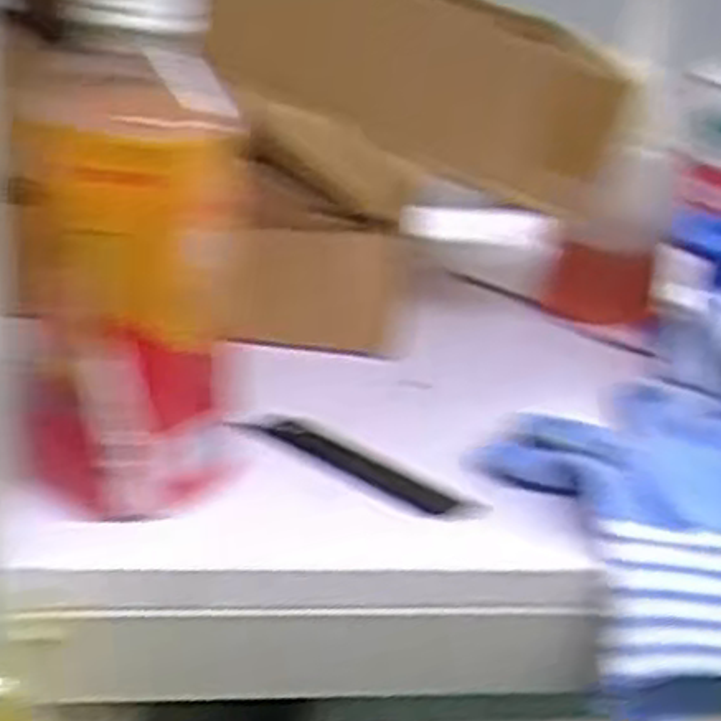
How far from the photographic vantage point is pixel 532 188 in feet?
1.982

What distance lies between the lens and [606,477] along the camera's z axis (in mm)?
446

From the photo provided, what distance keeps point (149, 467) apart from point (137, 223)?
3.37 inches

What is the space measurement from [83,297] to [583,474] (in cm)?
19.2

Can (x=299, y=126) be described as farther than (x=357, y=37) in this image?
No

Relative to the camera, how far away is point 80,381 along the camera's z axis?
399 millimetres

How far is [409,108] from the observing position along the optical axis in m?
0.692

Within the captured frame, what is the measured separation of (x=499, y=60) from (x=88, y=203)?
30.6cm

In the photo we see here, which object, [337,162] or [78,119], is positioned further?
[337,162]

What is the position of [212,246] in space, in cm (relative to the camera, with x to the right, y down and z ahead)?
(-5.1, -3.9, 41.5)

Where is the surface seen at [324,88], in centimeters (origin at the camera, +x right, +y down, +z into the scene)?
(-2.2, -16.9, 74.8)

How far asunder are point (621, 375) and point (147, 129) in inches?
10.04

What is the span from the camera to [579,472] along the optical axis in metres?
0.447

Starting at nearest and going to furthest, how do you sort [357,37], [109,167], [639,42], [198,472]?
1. [109,167]
2. [198,472]
3. [639,42]
4. [357,37]

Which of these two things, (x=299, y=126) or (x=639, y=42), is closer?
(x=299, y=126)

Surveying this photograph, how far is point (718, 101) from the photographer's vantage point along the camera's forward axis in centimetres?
62.4

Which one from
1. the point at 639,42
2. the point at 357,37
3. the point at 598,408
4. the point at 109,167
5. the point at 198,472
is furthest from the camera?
the point at 357,37

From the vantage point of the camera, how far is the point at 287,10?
773mm

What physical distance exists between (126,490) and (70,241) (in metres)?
0.088

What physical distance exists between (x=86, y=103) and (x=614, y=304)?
35.8cm

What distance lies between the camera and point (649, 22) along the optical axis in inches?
24.75

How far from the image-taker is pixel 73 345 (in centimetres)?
39.6

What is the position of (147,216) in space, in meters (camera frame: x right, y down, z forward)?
(-0.068, -0.046, 0.386)
